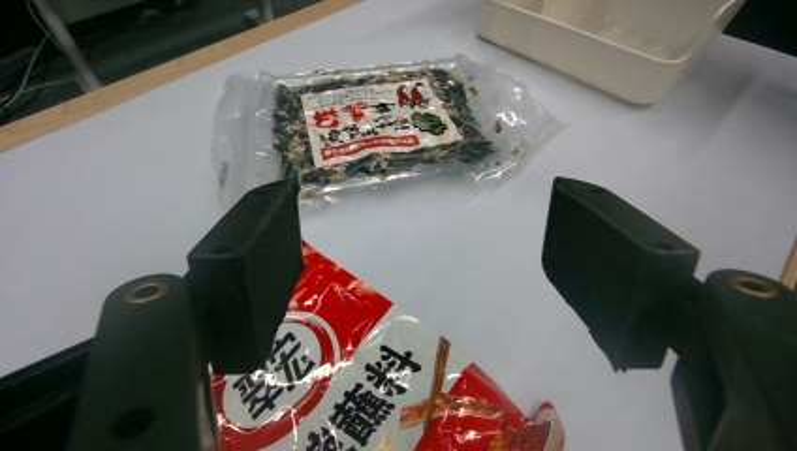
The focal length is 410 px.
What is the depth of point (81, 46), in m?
1.696
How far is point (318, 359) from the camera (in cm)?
23.0
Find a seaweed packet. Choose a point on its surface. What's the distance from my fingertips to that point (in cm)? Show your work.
Where the fingertips would meet: pixel (416, 208), depth ~ 10.8 cm
Seaweed packet: pixel (375, 124), depth ~ 33.8 cm
Ahead = object depth - fingertip depth = 33.8 - 10.8 = 23.0 cm
Right of the fingertips ~ -2.4 cm
Down from the fingertips ~ -7.9 cm
Distance = sqrt(ahead**2 + right**2 + down**2) = sqrt(23.0**2 + (-2.4)**2 + (-7.9)**2) = 24.4 cm
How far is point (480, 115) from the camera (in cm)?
35.9
